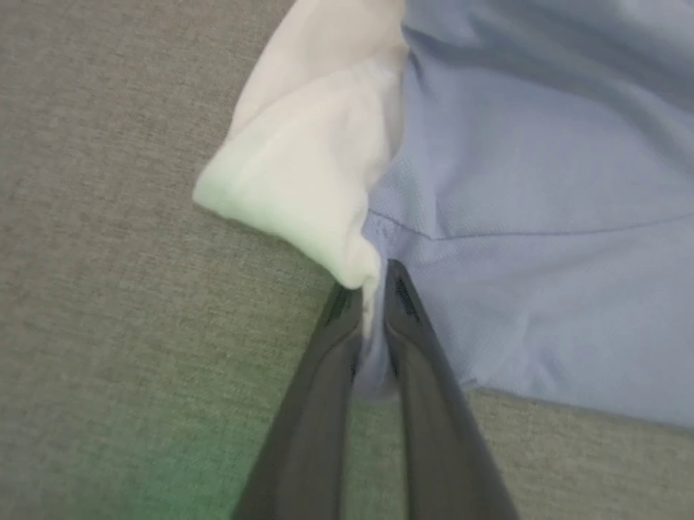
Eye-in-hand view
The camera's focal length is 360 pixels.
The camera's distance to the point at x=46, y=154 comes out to 107 mm.
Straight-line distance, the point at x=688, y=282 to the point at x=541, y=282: 54 mm.
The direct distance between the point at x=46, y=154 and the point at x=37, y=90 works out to 26 mm.
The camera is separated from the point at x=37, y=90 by 113 mm.
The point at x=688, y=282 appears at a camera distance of 109 mm.
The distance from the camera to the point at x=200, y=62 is 120 mm.
